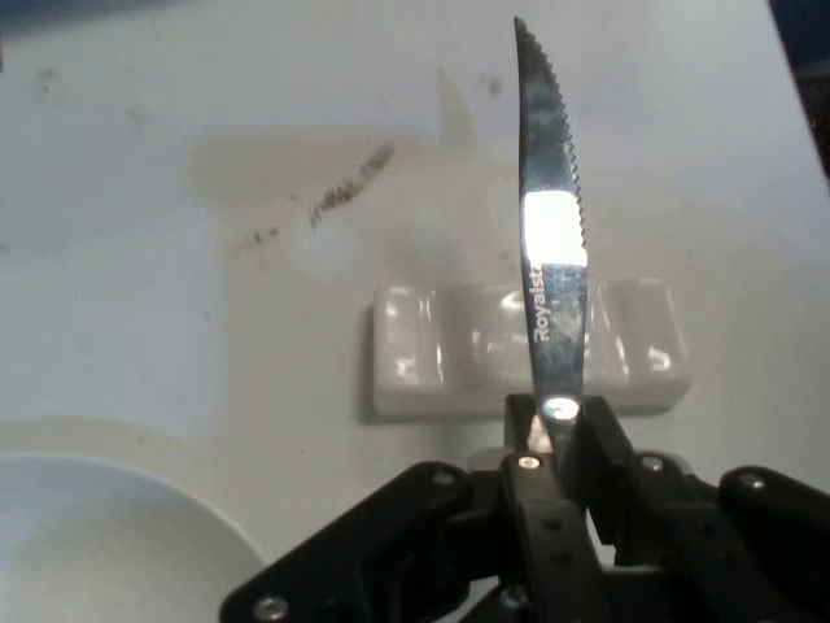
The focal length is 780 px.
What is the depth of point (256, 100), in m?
0.321
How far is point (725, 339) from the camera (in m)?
0.286
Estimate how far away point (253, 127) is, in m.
0.316
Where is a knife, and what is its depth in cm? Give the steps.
Pixel: (554, 258)
Edges: (522, 243), (583, 241)
Apparent span = √((583 - 522)² + (243 - 241)²) = 61 px
True span ≈ 1.4 cm
Distance from the camera = focal length × true span / apparent span = 780 × 1.4 / 61 = 17.9 cm
